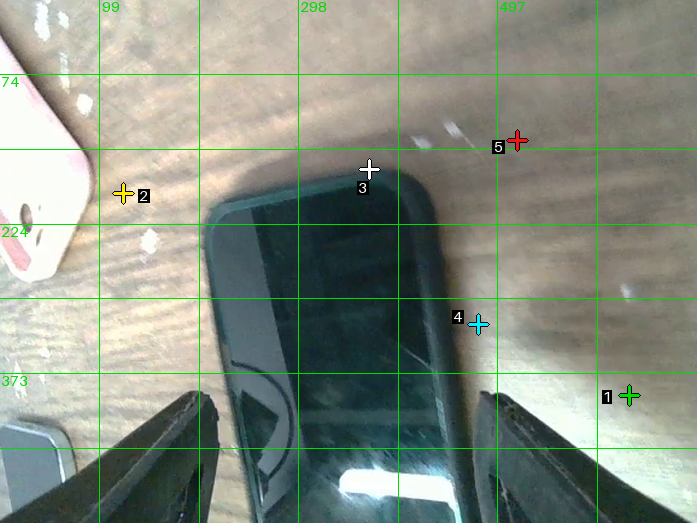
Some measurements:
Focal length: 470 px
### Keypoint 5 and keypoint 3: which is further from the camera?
Keypoint 3.

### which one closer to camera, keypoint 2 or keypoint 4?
Keypoint 4.

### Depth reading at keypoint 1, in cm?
Approximately 10.3 centimetres.

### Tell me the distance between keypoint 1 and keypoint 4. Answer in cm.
Approximately 3.5 centimetres.

